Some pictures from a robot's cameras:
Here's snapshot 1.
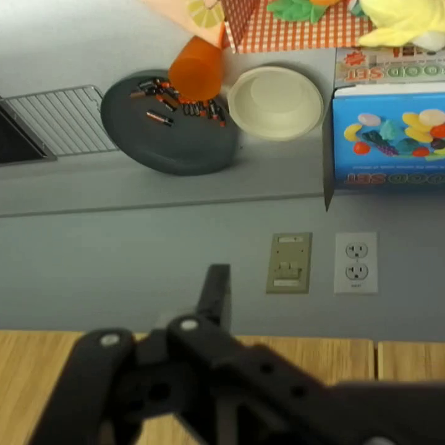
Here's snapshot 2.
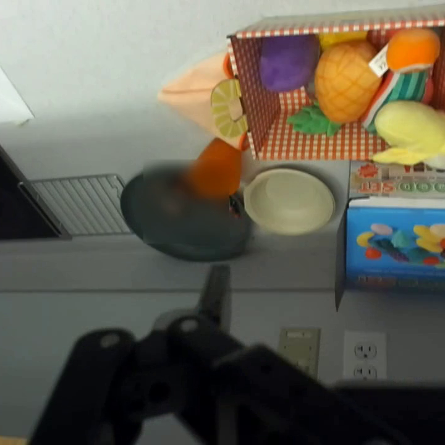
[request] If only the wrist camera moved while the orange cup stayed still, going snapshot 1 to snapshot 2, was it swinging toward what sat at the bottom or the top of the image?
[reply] the top
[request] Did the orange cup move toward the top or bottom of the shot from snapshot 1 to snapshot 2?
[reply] bottom
